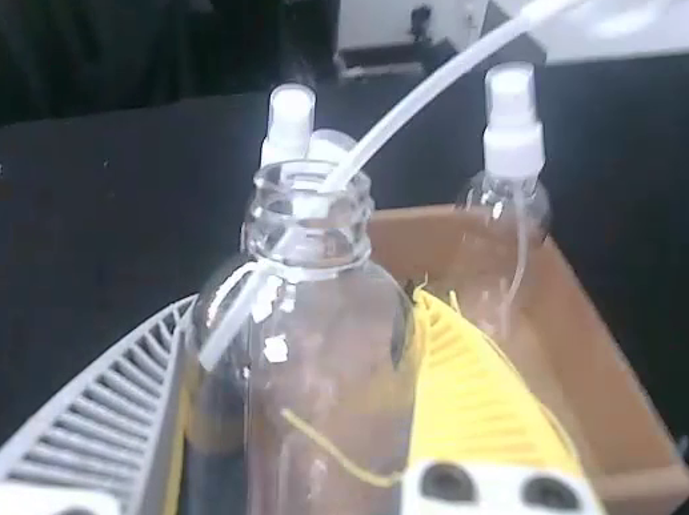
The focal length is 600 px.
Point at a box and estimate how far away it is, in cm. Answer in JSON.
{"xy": [563, 347], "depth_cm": 29.9}
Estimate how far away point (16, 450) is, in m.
0.08
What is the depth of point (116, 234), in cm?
40.5
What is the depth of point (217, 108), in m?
0.52
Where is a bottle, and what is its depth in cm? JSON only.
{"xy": [503, 201], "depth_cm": 25.8}
